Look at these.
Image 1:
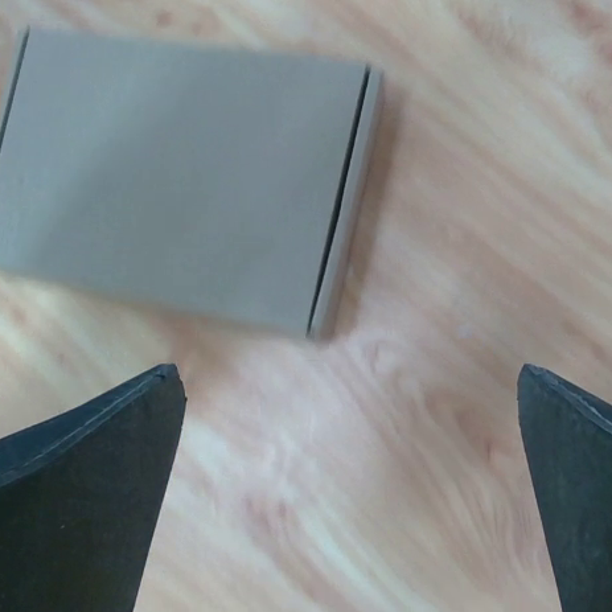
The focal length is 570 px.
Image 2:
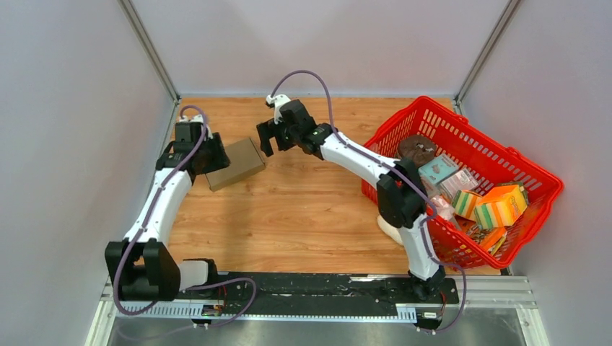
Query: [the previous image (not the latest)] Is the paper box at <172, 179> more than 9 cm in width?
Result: yes
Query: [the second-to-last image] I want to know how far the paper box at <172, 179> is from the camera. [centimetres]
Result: Maybe 28.2 cm.
